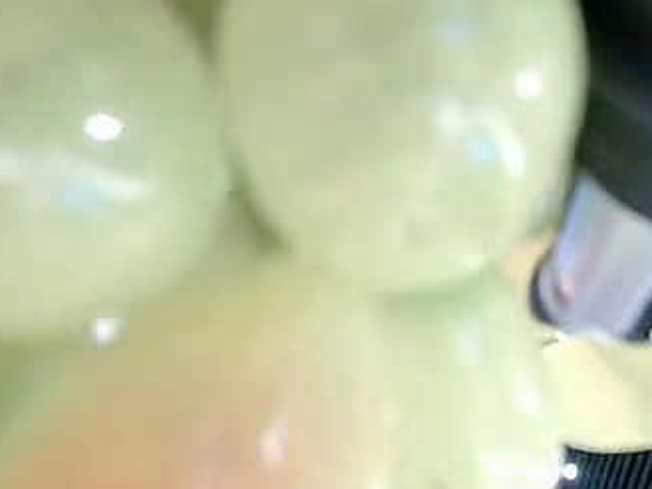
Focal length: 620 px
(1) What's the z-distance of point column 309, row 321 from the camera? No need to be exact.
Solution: 7 cm.
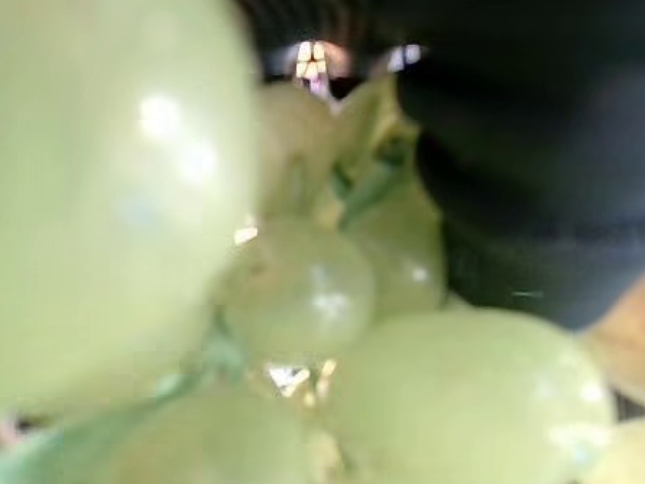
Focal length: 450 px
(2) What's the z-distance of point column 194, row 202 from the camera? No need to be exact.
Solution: 6 cm.
